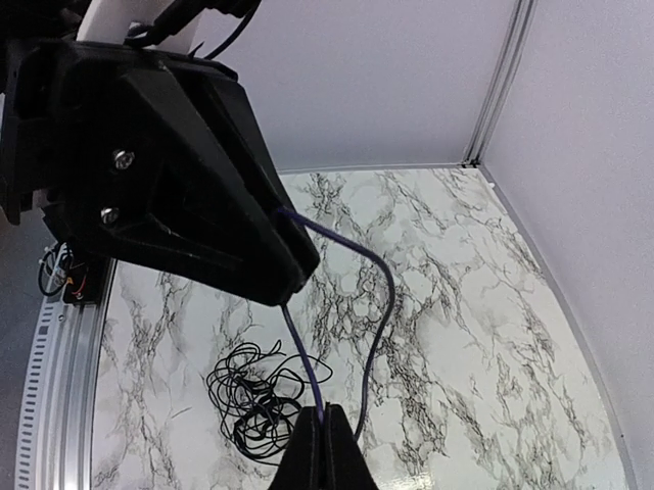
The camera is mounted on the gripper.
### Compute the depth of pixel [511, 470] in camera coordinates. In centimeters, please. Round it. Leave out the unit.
33

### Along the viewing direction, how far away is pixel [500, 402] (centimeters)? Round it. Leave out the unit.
39

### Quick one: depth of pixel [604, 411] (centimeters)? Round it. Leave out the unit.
36

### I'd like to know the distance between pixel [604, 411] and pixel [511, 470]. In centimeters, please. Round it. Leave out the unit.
20

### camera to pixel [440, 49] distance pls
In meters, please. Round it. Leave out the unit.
0.56

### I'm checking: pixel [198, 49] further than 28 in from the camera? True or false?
False.

